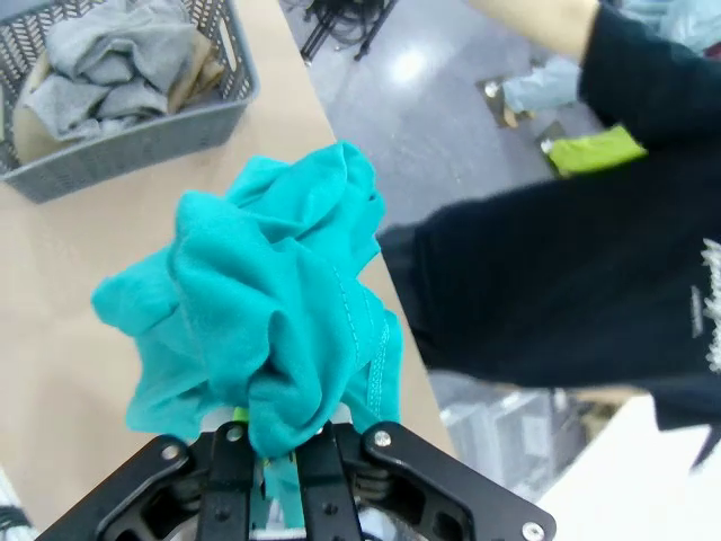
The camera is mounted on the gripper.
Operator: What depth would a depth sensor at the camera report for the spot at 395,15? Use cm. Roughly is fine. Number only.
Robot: 174
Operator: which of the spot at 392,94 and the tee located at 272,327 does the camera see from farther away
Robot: spot at 392,94
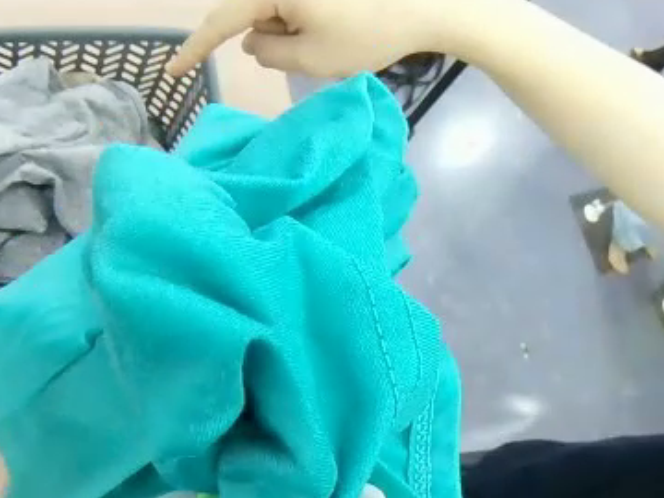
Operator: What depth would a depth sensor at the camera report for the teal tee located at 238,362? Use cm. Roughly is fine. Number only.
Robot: 9
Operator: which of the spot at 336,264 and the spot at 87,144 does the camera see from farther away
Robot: spot at 87,144
